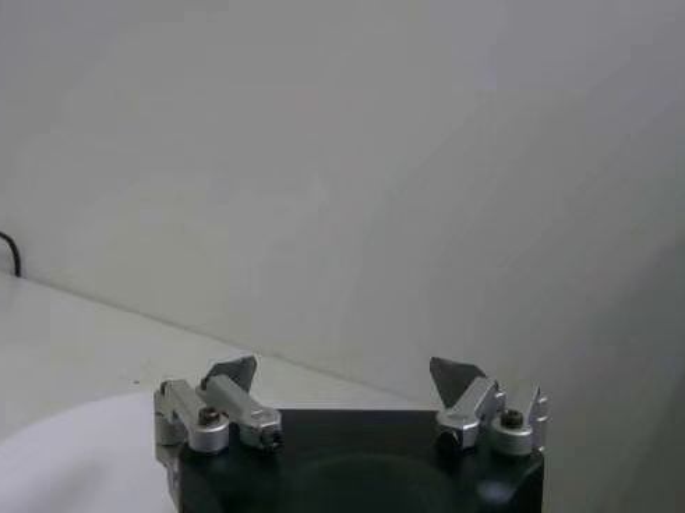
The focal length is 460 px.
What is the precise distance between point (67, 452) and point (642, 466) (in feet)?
2.034

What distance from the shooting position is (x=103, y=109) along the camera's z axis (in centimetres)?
55.2

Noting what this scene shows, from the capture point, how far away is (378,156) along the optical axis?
0.530 metres

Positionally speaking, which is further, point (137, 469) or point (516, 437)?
point (137, 469)

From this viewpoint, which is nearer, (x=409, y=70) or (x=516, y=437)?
(x=516, y=437)

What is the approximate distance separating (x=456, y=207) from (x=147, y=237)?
382mm

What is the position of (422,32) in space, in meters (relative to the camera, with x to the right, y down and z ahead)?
(0.087, -0.247, 0.507)

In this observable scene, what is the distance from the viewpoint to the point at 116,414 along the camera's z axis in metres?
0.338

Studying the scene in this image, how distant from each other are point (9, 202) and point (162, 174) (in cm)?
22.0

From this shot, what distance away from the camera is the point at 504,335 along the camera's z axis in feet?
1.804

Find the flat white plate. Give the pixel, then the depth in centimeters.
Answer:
(39, 455), 28.0 centimeters

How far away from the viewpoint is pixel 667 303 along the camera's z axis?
0.528 metres

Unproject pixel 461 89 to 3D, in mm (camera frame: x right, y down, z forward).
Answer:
(131, -185, 512)

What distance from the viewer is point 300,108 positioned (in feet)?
1.738

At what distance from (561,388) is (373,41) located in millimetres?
461

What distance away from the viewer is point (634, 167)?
1.668ft

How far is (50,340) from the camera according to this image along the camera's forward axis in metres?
0.451

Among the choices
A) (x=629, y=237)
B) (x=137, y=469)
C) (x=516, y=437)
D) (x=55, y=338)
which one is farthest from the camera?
(x=629, y=237)
